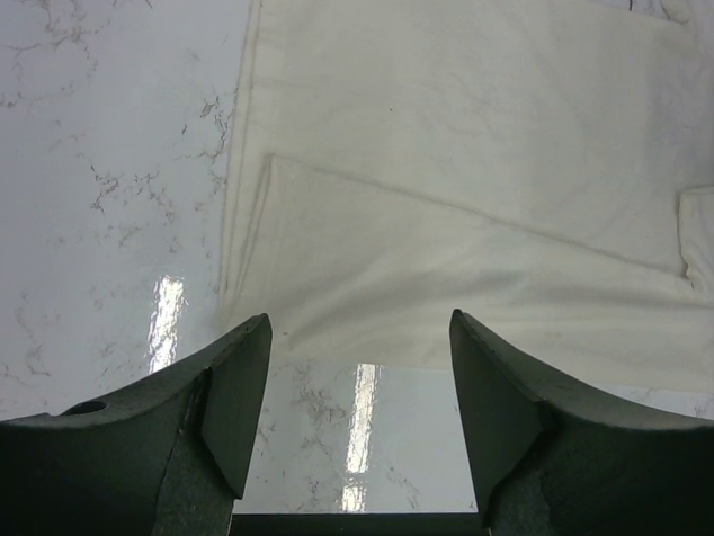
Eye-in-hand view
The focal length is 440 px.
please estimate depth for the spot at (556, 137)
The camera is 39 centimeters from the spot at (556, 137).
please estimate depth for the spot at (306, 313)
The camera is 32 centimeters from the spot at (306, 313).
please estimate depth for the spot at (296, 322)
The camera is 32 centimeters from the spot at (296, 322).
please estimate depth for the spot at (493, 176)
The camera is 37 centimeters from the spot at (493, 176).
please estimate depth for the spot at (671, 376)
The camera is 41 centimeters from the spot at (671, 376).
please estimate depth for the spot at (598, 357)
The camera is 39 centimeters from the spot at (598, 357).
